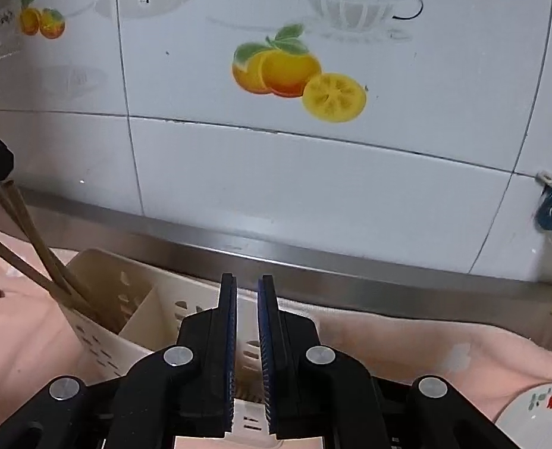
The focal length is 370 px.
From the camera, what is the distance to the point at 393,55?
0.221m

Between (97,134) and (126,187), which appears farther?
(126,187)

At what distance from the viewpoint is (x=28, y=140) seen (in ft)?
1.107

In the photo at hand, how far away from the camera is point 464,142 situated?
245mm

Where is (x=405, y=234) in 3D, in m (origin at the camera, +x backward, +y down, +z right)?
(-0.306, 0.010, 0.113)

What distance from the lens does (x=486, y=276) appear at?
31.1 centimetres

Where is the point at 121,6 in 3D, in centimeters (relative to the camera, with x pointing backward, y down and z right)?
(-23.3, -17.1, -12.0)

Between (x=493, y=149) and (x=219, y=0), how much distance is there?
0.759ft

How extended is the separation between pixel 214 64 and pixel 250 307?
0.593 feet

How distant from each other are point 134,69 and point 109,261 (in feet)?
0.526

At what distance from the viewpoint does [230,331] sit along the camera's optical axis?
0.093 metres

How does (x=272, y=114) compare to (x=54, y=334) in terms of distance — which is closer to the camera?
(x=272, y=114)

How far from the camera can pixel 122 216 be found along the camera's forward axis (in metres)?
0.356

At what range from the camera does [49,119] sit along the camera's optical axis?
0.314 m

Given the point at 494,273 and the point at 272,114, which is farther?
the point at 494,273

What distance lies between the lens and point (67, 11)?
9.42 inches

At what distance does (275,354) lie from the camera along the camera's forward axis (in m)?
0.087

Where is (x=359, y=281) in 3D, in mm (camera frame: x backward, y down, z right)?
(-318, 51, 74)

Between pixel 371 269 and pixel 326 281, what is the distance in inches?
1.64

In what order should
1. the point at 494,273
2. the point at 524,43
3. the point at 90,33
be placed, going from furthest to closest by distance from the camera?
the point at 494,273, the point at 90,33, the point at 524,43

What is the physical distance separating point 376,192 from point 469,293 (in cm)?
13.5

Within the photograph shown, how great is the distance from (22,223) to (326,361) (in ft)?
0.588

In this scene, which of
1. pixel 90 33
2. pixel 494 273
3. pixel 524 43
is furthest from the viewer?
pixel 494 273
